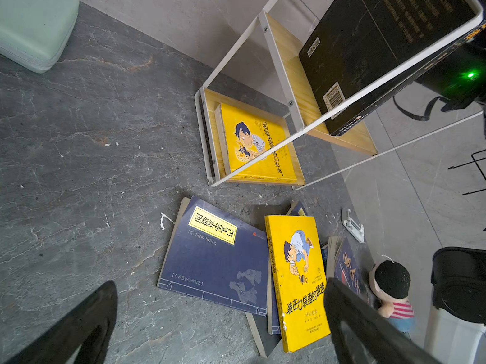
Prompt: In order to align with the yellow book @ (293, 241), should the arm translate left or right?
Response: Right

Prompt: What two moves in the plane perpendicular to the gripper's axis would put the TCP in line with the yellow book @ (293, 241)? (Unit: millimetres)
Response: Right by 152 mm and down by 219 mm

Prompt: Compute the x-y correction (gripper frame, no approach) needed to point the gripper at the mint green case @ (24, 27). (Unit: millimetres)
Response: Left by 243 mm and up by 125 mm

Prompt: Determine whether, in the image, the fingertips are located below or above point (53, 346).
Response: Above

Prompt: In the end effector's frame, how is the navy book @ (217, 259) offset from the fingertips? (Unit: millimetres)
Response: Left by 5 mm, down by 176 mm and forward by 182 mm

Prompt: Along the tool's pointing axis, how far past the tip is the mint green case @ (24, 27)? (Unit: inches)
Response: 9.9 in

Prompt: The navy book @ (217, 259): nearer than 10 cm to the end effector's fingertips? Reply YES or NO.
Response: NO

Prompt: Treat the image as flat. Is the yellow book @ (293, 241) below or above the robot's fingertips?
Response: Above

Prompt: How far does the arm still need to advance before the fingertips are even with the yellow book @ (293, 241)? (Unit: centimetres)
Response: 26.3 cm

